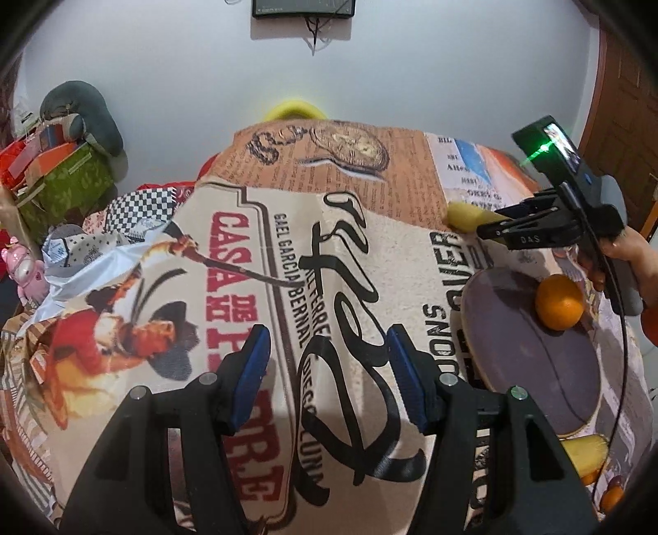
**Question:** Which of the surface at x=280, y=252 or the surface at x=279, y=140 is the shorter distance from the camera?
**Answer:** The surface at x=280, y=252.

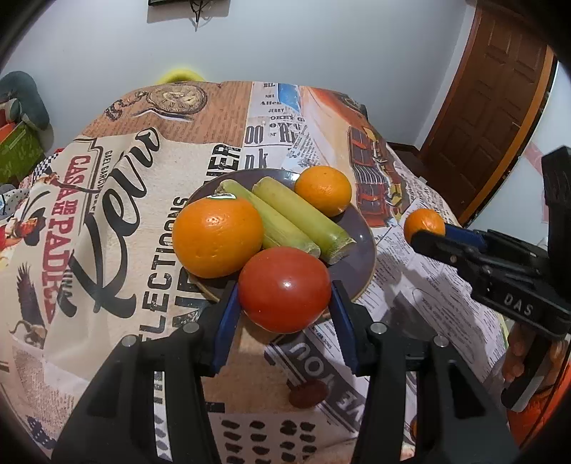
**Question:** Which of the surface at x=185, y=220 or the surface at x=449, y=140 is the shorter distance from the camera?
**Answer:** The surface at x=185, y=220.

